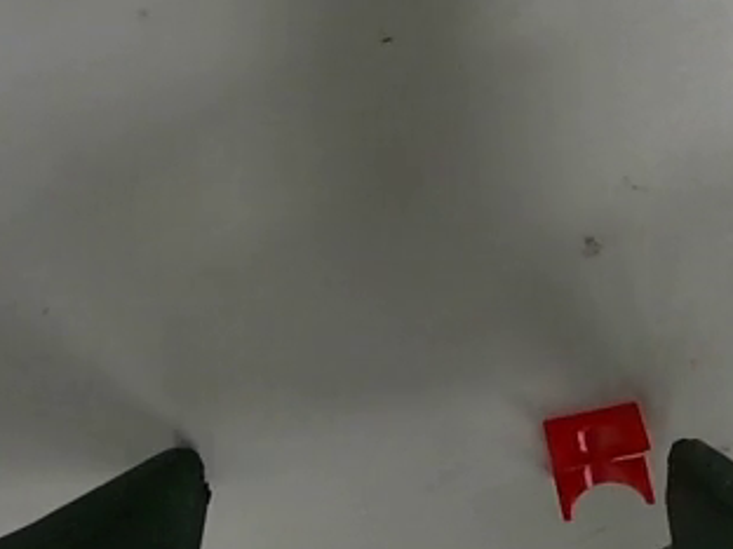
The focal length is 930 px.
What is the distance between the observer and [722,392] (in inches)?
5.81

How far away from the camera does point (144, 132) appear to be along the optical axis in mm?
116

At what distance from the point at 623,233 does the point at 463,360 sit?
3.1cm

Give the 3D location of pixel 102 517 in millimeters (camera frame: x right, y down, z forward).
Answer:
(-31, 29, 113)

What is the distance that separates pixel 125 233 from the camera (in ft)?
0.411

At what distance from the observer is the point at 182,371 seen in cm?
14.1

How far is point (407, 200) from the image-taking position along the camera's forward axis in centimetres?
12.3

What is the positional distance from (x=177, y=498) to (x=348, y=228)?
4.8cm

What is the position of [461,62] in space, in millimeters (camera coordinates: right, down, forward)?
(11, -25, 111)

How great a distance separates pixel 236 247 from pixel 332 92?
0.086ft

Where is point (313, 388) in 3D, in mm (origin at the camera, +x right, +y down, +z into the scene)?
(-8, 18, 144)

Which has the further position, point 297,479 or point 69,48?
point 297,479

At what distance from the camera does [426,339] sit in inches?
5.44

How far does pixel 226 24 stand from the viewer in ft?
0.355

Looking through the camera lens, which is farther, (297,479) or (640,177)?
(297,479)

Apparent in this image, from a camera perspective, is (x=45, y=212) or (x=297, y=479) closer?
(x=45, y=212)

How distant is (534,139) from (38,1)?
59 millimetres

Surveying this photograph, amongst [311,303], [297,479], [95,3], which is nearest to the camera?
[95,3]

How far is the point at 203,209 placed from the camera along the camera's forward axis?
123 millimetres

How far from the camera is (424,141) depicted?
11.8 cm

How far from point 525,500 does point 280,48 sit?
0.094 metres

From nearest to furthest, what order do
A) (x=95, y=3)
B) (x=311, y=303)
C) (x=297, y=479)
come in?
1. (x=95, y=3)
2. (x=311, y=303)
3. (x=297, y=479)

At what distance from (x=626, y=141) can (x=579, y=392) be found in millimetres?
46
